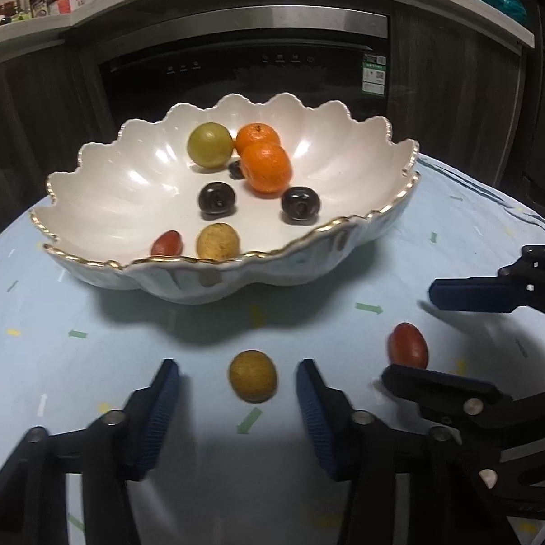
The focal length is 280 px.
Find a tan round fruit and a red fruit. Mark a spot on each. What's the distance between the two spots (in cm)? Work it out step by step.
Tan round fruit: pixel (253, 373), depth ≈ 11.6 cm
Red fruit: pixel (167, 245), depth ≈ 17.2 cm
Gap in the image plane ≈ 8.4 cm
Depth gap = 17.2 - 11.6 = 5.6 cm
Total distance = sqrt(gap in the image plane^2 + depth gap^2) = sqrt(8.4^2 + 5.6^2) = 10.1 cm
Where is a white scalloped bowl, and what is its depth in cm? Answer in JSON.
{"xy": [134, 187], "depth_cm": 24.4}
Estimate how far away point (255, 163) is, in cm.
19.6
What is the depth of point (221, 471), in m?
0.10
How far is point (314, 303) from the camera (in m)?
0.15
